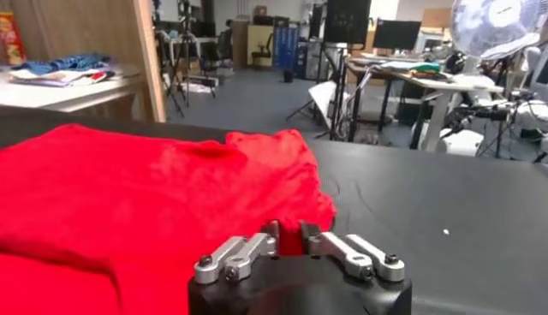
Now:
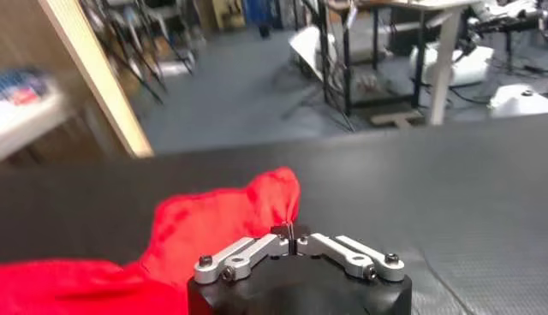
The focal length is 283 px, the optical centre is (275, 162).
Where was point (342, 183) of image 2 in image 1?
[325, 160]
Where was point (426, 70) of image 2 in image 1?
[423, 140]
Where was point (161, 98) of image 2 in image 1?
[182, 110]
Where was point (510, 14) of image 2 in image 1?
[489, 106]
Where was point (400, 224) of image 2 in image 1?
[353, 181]
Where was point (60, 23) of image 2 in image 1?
[144, 28]
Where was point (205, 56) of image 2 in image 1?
[230, 84]
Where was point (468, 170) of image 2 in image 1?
[402, 168]
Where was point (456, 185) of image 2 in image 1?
[392, 173]
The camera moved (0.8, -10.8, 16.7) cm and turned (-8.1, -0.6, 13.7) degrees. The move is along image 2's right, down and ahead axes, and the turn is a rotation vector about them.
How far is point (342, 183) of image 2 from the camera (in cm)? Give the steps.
Same point in image 1: (325, 160)
Lens distortion: small
Corrected for the turn = (325, 160) rotated by (8.1, 0.6, -13.7) degrees = (322, 108)
Shift in y = 108 - 183 = -75 px
Pixels from centre = 108 - 162 = -54 px
Depth = (focal length * move down - pixels from centre * move ahead) / shift = (283 * (-10.8) - (-54) * 16.7) / (-75) = (-3056.4 - (-901.8)) / (-75) = -2154.6 / (-75) = 28.7 cm
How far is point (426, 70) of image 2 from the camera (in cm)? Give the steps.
Same point in image 1: (423, 140)
Lens distortion: small
Corrected for the turn = (423, 140) rotated by (8.1, 0.6, -13.7) degrees = (417, 63)
Shift in x = 417 - 426 = -9 px, too small to triangulate
Depth by eye: about 211.0 cm
